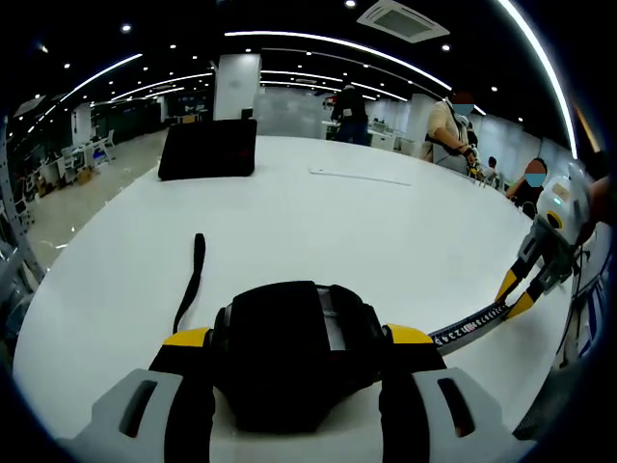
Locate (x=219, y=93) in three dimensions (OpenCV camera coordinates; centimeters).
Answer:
(-179.2, -300.0, 325.0)

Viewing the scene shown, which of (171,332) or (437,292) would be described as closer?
(171,332)

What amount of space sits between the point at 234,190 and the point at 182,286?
0.758 feet

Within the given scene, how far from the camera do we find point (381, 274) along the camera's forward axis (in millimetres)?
218

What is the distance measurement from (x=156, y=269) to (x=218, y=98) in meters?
4.59

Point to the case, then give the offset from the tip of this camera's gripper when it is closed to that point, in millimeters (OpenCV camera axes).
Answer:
(288, 338), offset (-10, -19, -44)

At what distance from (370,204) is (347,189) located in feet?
0.23

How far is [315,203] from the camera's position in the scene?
1.130 feet

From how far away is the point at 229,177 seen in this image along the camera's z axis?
0.41 metres

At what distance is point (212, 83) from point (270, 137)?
404.4 centimetres

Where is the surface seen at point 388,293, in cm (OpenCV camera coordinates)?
(8.8, 6.1, 19.5)

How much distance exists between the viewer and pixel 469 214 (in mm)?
446

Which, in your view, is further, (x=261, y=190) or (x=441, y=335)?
(x=261, y=190)

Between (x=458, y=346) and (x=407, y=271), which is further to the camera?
(x=407, y=271)

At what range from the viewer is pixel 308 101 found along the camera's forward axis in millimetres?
1148

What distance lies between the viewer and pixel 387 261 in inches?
9.32

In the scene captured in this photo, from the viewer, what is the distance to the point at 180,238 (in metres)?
0.22

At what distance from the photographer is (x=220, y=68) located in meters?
2.96
